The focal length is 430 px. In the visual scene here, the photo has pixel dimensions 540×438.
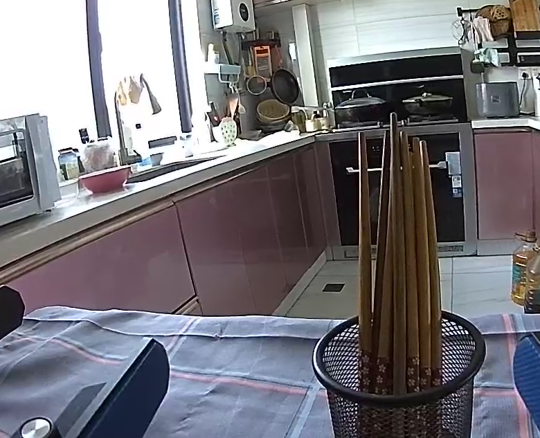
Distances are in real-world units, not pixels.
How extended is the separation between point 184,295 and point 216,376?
93.2cm

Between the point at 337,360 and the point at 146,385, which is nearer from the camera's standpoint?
the point at 146,385

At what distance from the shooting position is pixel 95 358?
42.8 cm

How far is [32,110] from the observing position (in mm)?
1483

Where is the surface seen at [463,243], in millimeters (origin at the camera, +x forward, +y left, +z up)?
(2307, -1126, -142)

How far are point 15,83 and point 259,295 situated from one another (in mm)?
1335

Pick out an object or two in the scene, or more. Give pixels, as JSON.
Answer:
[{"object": "black mesh holder", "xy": [401, 419]}]

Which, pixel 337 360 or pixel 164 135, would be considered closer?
pixel 337 360

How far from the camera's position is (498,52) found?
2356 millimetres

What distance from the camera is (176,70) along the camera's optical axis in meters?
2.443

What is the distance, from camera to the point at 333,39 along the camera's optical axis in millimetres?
2823

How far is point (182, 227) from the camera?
1288 mm

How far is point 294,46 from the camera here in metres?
2.904

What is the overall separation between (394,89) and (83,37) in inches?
72.62

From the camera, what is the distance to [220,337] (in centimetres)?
43.2

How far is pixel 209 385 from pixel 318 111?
2.651 m

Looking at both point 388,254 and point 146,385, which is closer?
point 146,385

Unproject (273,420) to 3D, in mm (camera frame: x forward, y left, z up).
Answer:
(303, 2, -155)
